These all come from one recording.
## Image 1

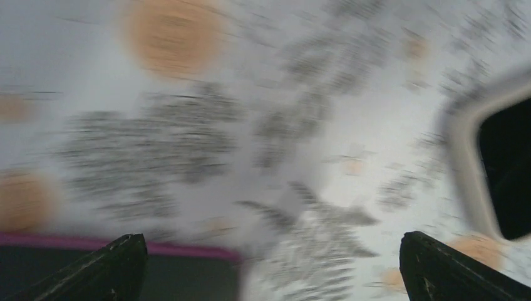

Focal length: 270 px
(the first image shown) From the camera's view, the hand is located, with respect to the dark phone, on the left.
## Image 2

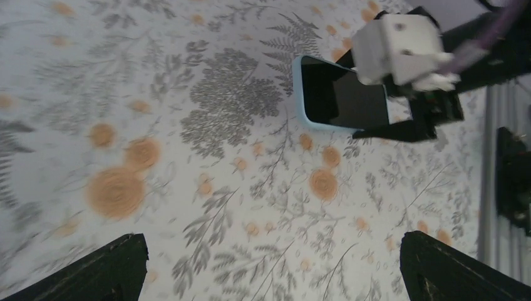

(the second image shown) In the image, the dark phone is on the right.
